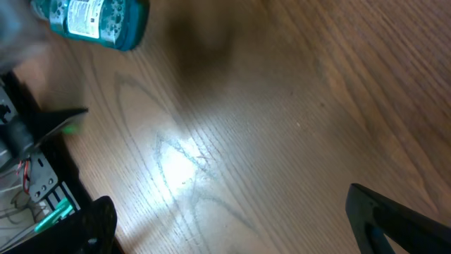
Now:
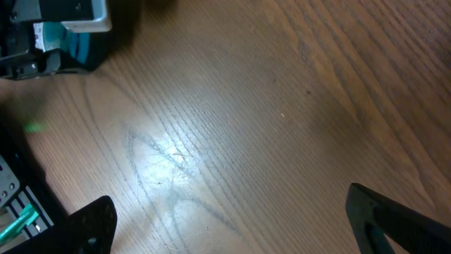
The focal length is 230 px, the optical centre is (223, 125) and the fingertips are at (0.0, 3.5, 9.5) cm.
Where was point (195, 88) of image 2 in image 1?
[219, 98]
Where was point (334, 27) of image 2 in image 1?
[346, 47]
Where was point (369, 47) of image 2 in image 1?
[378, 66]
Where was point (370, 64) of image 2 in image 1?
[379, 81]
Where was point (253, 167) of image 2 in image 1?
[270, 171]
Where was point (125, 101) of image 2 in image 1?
[155, 108]
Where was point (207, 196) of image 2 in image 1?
[227, 196]
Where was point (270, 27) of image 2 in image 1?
[289, 46]
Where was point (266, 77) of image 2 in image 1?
[284, 90]
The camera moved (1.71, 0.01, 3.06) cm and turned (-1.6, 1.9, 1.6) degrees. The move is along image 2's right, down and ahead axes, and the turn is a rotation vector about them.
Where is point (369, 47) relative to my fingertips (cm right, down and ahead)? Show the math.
Match in image 1: (378, 66)
Lens distortion: small
With the camera's turn undone = (378, 66) rotated by (1.6, -1.9, -1.6) degrees = (367, 56)
Parallax in y = 56 − 47 = 9 px, too small to triangulate
Depth by eye ≈ 22.4 cm
Right of the camera ≈ 14.4 cm
Down from the camera ≈ -7.7 cm
Offset = (right, down, depth) − fingertips = (14.4, -7.7, 22.4) − (0.0, 3.5, 9.5) = (14.4, -11.2, 12.9) cm
Between the fingers? no
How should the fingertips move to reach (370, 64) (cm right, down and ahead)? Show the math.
Match in image 1: (379, 81)
Lens distortion: small
With the camera's turn undone = (379, 81) rotated by (1.6, -1.9, -1.6) degrees = (368, 71)
Parallax in y = 71 − 64 = 7 px, too small to triangulate
Depth by eye ≈ 22.5 cm
Right of the camera ≈ 14.6 cm
Down from the camera ≈ -6.1 cm
Offset = (right, down, depth) − fingertips = (14.6, -6.1, 22.5) − (0.0, 3.5, 9.5) = (14.6, -9.6, 13.0) cm
Between the fingers? no
